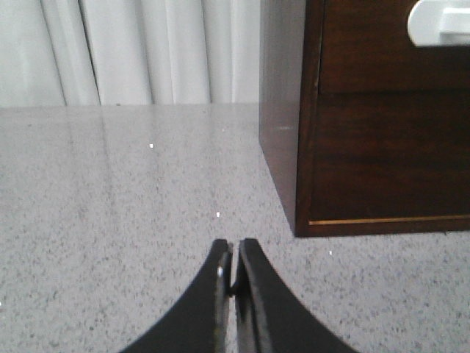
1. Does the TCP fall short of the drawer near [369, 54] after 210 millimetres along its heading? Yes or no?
No
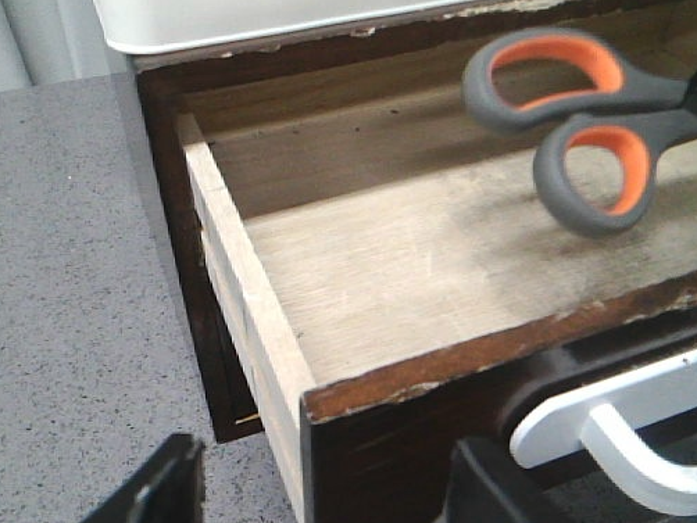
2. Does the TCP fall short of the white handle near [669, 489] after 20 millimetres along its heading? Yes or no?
Yes
